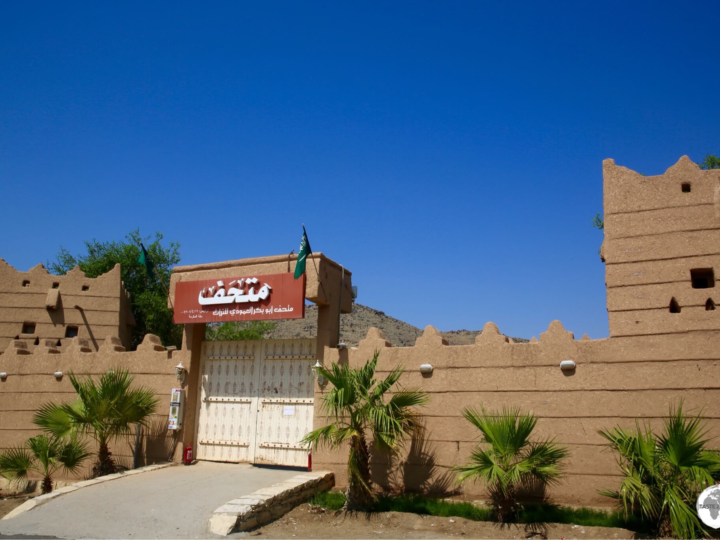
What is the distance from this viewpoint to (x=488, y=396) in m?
11.4

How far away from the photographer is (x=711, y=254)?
10458 millimetres

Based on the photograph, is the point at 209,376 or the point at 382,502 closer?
the point at 382,502

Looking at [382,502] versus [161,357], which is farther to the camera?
[161,357]

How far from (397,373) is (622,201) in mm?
5093

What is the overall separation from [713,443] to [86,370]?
13.4 m

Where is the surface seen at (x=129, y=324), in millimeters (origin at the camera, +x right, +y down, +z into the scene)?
(-7238, 1716, 19910)

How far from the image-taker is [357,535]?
32.3 feet

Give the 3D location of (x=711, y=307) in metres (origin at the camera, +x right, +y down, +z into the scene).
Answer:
(5.72, 0.62, 10.29)

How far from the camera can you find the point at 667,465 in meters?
8.93

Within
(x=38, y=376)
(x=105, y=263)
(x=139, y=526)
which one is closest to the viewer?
(x=139, y=526)

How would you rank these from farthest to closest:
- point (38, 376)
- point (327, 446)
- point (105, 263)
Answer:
point (105, 263) → point (38, 376) → point (327, 446)

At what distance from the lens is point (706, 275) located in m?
10.7

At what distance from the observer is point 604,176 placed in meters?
11.6

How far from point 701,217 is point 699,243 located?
1.49 feet

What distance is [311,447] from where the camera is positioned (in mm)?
12813

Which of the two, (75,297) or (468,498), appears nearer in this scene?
(468,498)

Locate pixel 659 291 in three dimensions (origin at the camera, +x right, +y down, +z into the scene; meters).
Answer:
(5.01, 0.36, 10.58)

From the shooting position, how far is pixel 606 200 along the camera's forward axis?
11.5 metres

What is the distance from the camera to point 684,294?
10403 millimetres

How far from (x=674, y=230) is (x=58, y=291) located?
1635 centimetres

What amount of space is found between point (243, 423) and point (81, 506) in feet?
13.2

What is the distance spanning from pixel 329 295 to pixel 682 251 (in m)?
6.73
